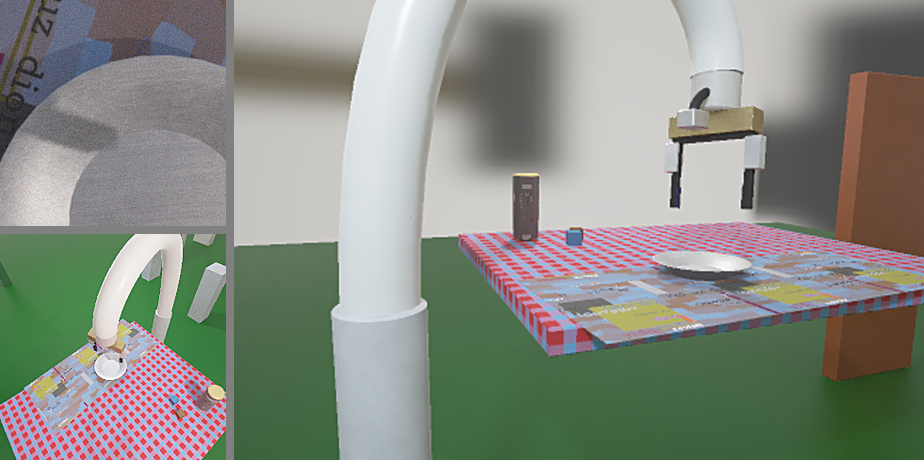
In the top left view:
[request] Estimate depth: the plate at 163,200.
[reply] About 20.3 centimeters.
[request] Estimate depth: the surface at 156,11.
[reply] About 20.6 centimeters.
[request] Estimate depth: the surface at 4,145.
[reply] About 21.2 centimeters.
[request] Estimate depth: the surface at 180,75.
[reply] About 18.8 centimeters.
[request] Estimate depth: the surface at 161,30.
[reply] About 20.6 centimeters.
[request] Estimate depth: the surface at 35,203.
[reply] About 19.9 centimeters.
